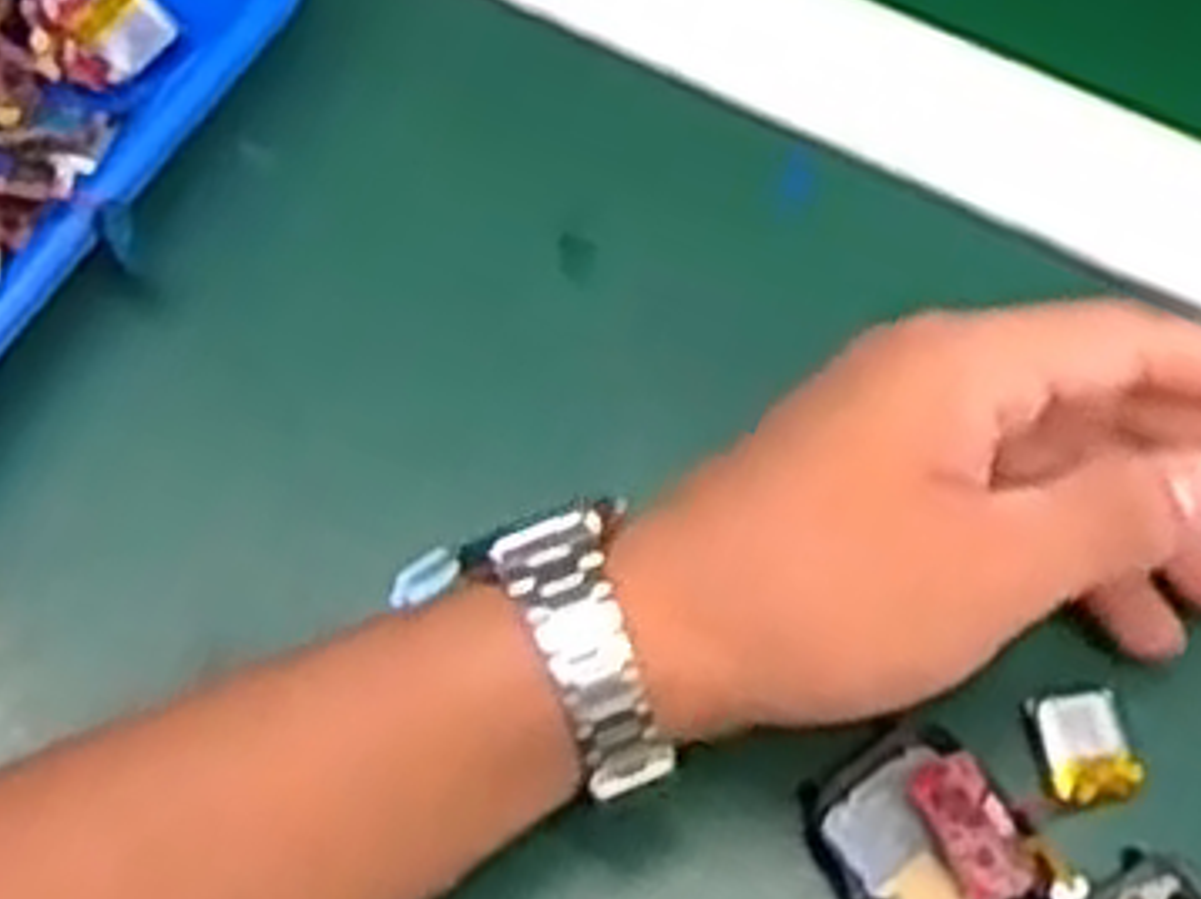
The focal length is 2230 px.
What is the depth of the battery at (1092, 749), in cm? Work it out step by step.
Edges: (1073, 690), (1102, 805)
Real size ≈ 2.5 cm
Apparent size = √((1102 − 1073)² + (805 − 690)²) = 119 px
Depth = focal length × real size ÷ apparent size = 2230 × 2.5 ÷ 119 = 46.8 cm
